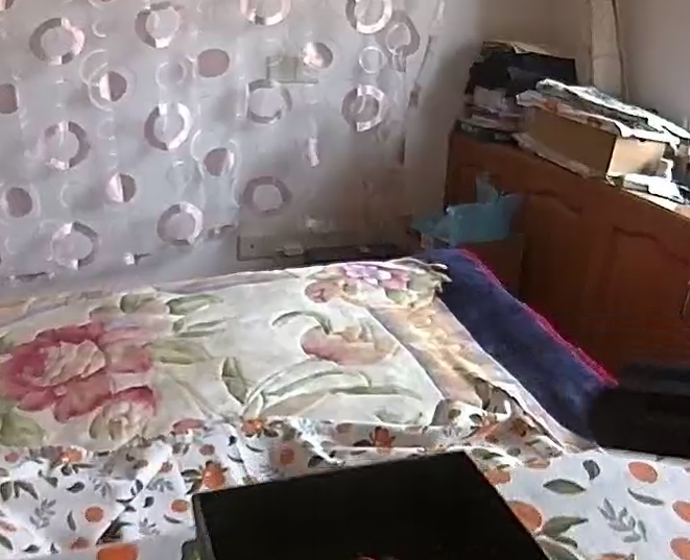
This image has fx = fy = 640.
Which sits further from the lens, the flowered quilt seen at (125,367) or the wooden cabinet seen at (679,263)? the wooden cabinet
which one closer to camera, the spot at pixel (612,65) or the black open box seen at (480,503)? the black open box seen at (480,503)
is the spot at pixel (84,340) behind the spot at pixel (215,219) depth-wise no
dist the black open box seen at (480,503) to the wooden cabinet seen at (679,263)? ~136 cm
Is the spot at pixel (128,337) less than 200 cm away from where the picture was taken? yes
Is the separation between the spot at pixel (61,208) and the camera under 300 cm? yes
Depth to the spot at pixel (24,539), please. ~52 cm
